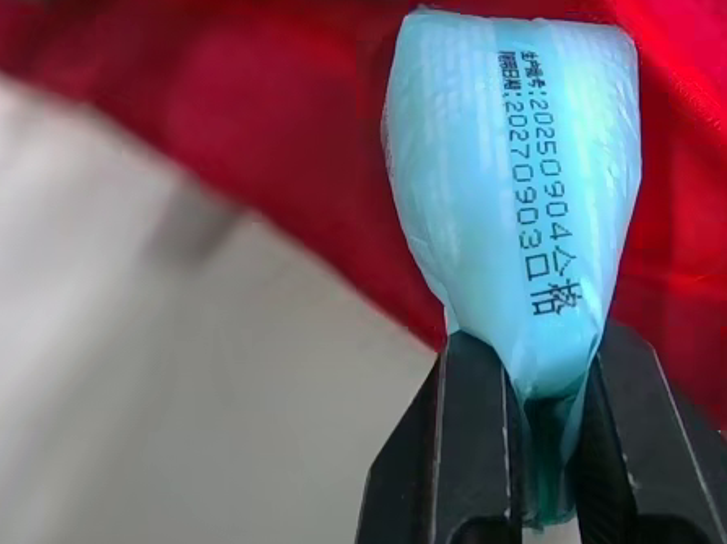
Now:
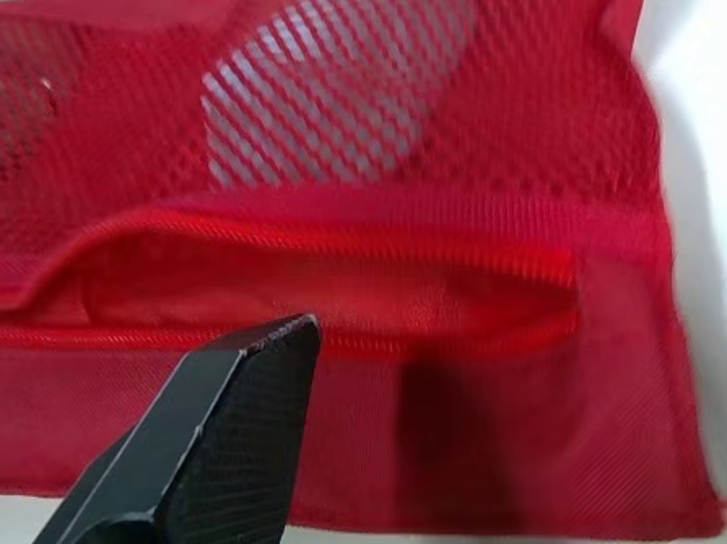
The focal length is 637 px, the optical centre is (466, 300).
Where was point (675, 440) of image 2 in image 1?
moved
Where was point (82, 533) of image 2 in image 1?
on the gripper
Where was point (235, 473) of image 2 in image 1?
on the gripper
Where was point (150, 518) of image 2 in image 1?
on the gripper
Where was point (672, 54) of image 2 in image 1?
out of view
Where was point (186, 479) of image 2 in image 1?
on the gripper
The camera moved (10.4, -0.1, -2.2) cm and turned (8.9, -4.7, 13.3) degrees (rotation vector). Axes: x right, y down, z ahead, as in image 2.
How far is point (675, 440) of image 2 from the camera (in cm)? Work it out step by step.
In image 1: it moved, so can't triangulate
Depth by eye: about 10.0 cm
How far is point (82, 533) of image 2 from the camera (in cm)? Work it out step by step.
In image 1: it moves with the camera, so can't triangulate
Depth by eye: about 5.4 cm
